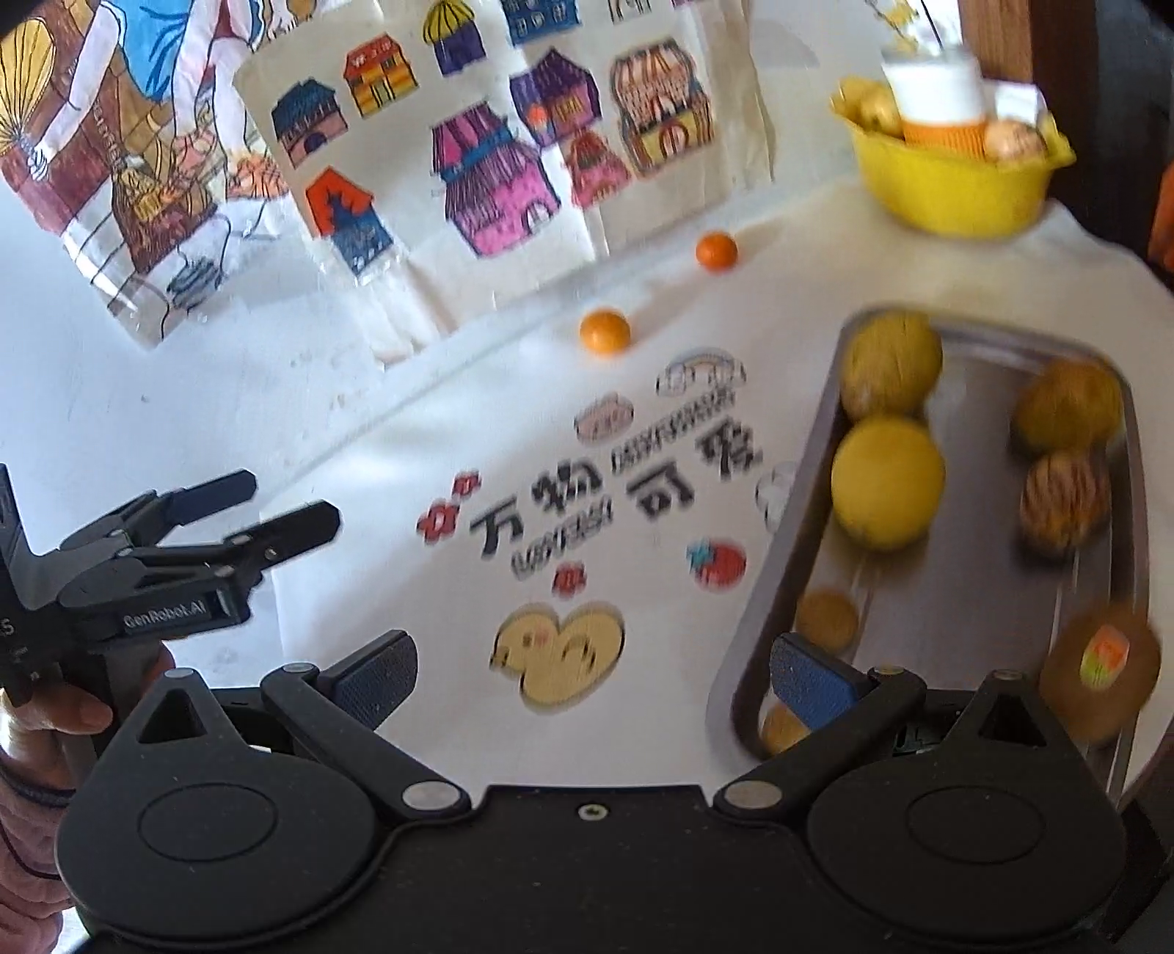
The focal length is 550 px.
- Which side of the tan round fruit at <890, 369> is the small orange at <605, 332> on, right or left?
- left
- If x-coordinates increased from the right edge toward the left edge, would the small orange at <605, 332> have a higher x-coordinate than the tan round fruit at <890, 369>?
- yes
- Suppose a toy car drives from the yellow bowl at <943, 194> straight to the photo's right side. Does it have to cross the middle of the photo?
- no
